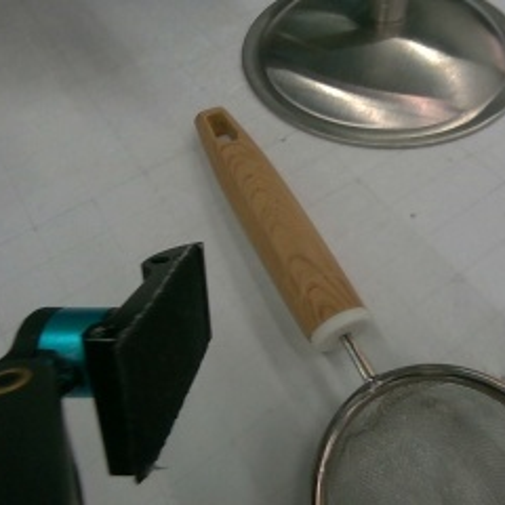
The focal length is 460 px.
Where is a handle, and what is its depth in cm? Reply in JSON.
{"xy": [312, 285], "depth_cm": 14.1}
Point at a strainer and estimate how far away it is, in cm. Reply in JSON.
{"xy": [436, 438], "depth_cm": 13.2}
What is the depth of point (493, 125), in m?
0.209
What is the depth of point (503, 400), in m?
0.122
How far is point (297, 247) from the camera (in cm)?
14.9
